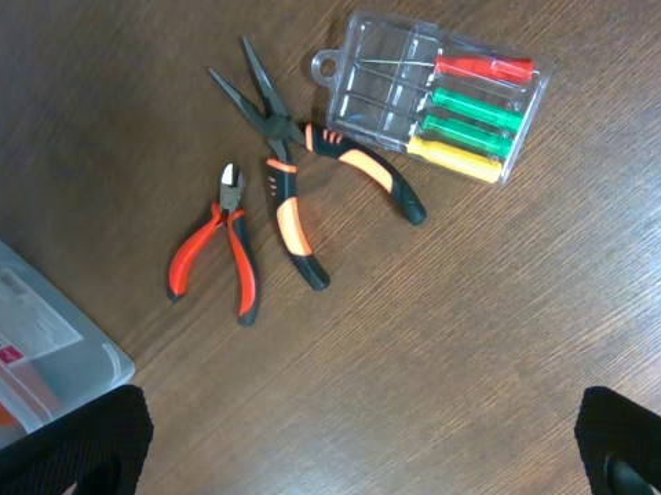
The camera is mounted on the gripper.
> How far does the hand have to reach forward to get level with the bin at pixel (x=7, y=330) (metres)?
0.173
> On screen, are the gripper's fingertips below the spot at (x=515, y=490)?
no
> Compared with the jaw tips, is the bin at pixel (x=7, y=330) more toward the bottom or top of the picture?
top
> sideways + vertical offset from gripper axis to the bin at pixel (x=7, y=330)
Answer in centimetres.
23.9 left, 10.4 down
